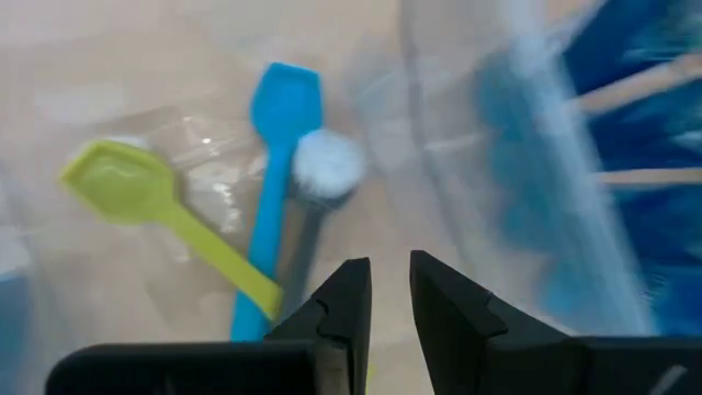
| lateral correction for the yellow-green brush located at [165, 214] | left |
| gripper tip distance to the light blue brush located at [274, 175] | 12 centimetres |
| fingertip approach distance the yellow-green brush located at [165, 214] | 8 centimetres |
